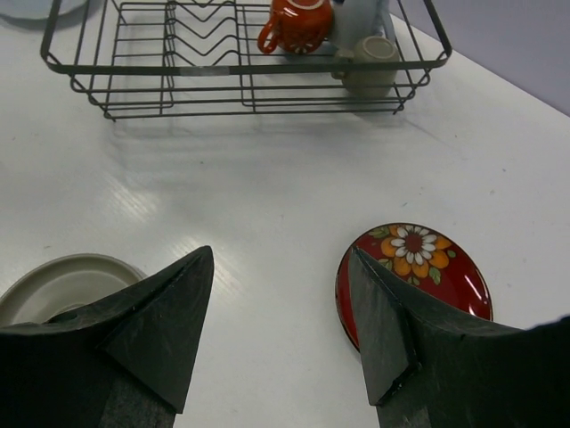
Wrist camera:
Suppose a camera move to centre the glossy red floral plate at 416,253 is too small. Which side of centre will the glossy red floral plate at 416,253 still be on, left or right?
Right
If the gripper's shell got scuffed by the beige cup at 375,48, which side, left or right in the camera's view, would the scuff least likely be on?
Left
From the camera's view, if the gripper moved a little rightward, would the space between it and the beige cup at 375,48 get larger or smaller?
Smaller
